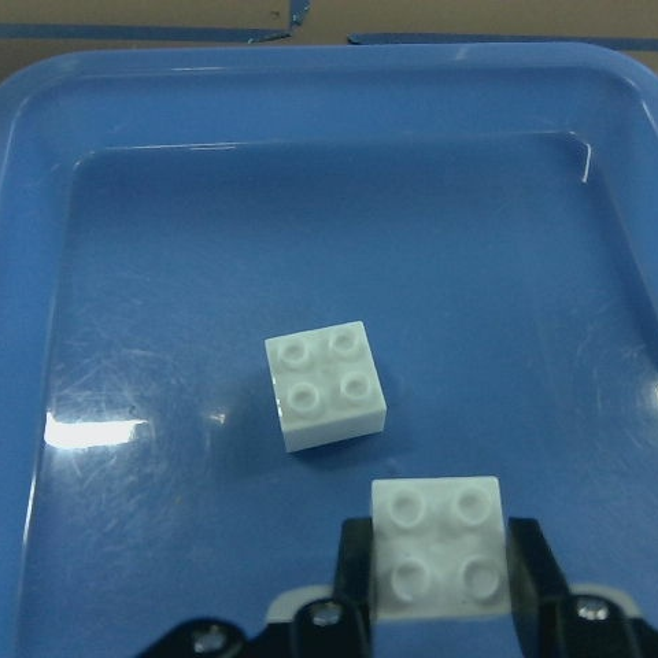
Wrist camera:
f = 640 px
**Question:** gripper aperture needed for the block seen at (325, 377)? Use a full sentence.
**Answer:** To fit around the block seen at (325, 377), the fingers should spread 31mm.

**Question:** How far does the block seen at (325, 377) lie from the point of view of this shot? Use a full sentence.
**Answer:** From the viewpoint of this photo, the block seen at (325, 377) is 197mm away.

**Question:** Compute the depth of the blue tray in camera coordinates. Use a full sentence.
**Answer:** The picture puts the blue tray at a depth of 264mm.

